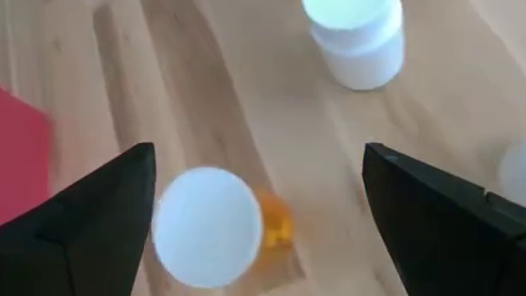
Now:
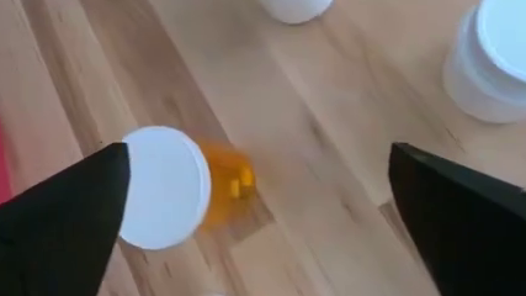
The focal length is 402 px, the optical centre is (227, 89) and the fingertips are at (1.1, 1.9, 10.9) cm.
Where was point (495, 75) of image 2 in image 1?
out of view
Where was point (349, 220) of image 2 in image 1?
[380, 292]
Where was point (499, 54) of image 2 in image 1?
out of view
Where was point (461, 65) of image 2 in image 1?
out of view
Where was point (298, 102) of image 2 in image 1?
[345, 164]
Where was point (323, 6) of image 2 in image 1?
[386, 79]
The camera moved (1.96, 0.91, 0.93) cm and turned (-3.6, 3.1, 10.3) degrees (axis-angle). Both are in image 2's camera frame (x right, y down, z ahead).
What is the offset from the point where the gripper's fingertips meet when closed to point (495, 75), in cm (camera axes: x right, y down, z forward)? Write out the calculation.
In image 1: out of view, so can't triangulate
Depth by eye ≈ 11.6 cm
Right of the camera = (x - centre x) * depth / focal length = (495 - 227) * 11.6 / 402 = 7.7 cm
Down from the camera = (y - centre y) * depth / focal length = (75 - 89) * 11.6 / 402 = -0.4 cm
From the fingertips = (right, down, depth) - fingertips = (7.7, -0.4, 11.6) - (1.1, 1.9, 10.9) = (6.6, -2.3, 0.7) cm
Is that point where the fingertips would close? no
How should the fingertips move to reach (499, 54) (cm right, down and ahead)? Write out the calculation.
In image 1: out of view, so can't triangulate
Depth by eye ≈ 10.9 cm
Right of the camera = (x - centre x) * depth / focal length = (499 - 227) * 10.9 / 402 = 7.4 cm
Down from the camera = (y - centre y) * depth / focal length = (54 - 89) * 10.9 / 402 = -0.9 cm
From the fingertips = (right, down, depth) - fingertips = (7.4, -0.9, 10.9) - (1.1, 1.9, 10.9) = (6.3, -2.8, 0.0) cm
Is that point where the fingertips would close? no
